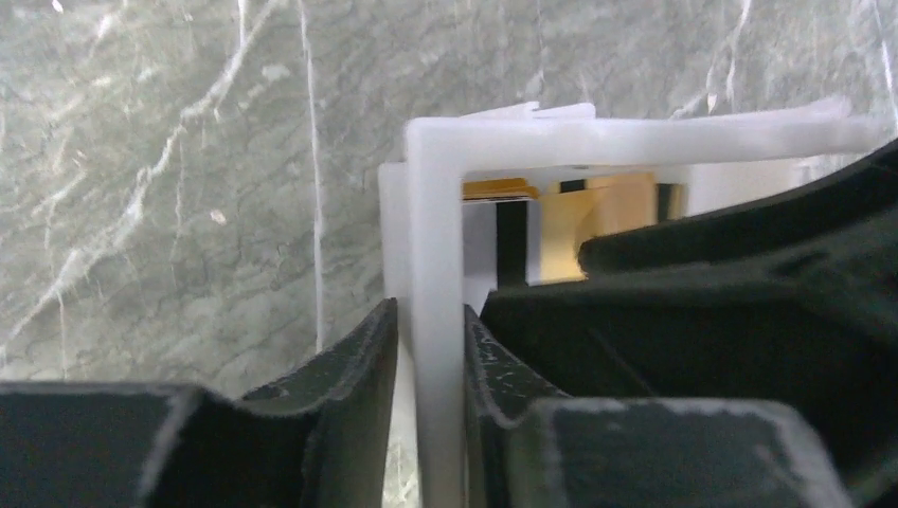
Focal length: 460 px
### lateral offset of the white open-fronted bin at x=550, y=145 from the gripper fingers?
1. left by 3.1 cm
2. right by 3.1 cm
2

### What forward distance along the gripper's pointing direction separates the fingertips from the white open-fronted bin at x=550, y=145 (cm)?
1.3 cm

